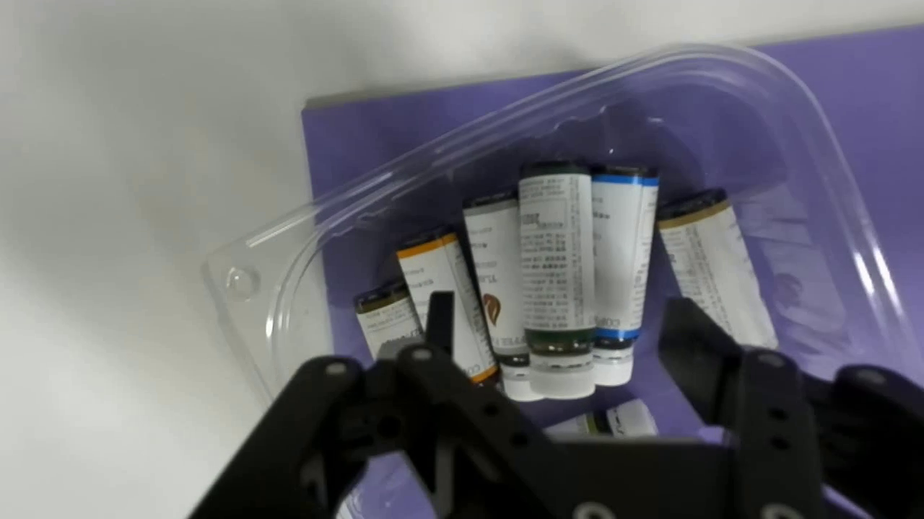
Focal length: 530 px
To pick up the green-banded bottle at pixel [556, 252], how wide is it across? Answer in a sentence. The real-world width of the green-banded bottle at pixel [556, 252] is close to 2.5 centimeters.
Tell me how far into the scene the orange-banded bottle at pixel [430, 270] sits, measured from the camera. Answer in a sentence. From the lens, the orange-banded bottle at pixel [430, 270] is about 19.3 centimeters away.
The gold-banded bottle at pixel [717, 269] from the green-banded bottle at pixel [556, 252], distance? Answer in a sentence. The straight-line distance between the gold-banded bottle at pixel [717, 269] and the green-banded bottle at pixel [556, 252] is 5.3 centimeters.
